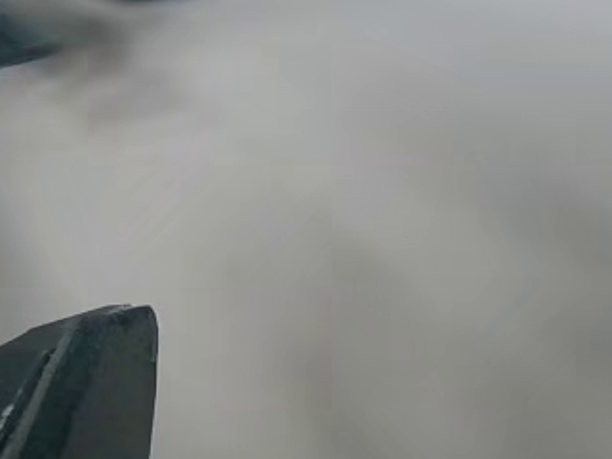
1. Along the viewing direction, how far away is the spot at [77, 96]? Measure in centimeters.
26.5
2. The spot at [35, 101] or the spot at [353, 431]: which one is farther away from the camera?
spot at [35, 101]
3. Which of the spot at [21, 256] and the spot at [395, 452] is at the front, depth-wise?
spot at [395, 452]
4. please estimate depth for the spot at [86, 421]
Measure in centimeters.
7.0
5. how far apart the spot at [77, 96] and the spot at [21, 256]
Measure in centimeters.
7.5
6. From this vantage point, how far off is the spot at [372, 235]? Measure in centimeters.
17.4
